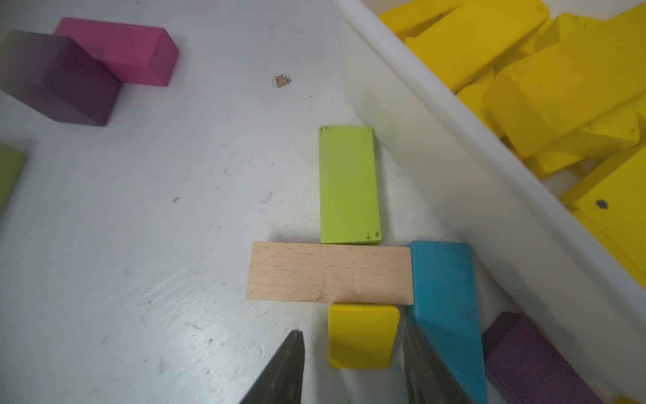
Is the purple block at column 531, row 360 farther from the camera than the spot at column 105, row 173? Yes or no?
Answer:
No.
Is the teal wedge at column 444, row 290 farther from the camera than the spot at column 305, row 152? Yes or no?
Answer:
No.
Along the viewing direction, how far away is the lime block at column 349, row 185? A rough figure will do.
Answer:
112 millimeters.
